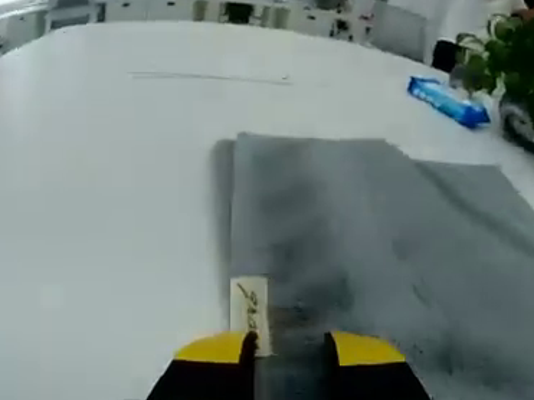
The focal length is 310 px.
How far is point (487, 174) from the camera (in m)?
0.328
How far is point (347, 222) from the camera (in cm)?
19.5
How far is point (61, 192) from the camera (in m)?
0.179
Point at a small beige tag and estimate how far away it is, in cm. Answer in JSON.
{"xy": [249, 288], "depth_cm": 14.7}
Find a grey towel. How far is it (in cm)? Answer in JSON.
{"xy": [429, 258], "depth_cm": 17.8}
